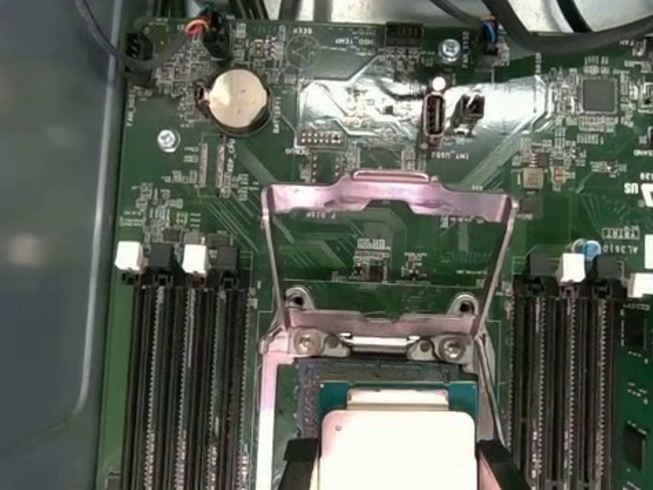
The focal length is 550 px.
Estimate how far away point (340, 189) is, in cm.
12.7
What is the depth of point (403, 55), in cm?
18.8
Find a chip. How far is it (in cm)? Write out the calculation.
Position in the image: (598, 90)
Edge pixels: (582, 95), (616, 95)
Apparent size = 616 - 582 = 34 px
Physical size ~ 1.2 cm
Distance = focal length * physical size / apparent size = 550 * 1.2 / 34 = 19.4 cm
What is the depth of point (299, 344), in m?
0.17
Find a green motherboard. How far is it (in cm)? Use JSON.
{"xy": [645, 377], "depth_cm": 15.7}
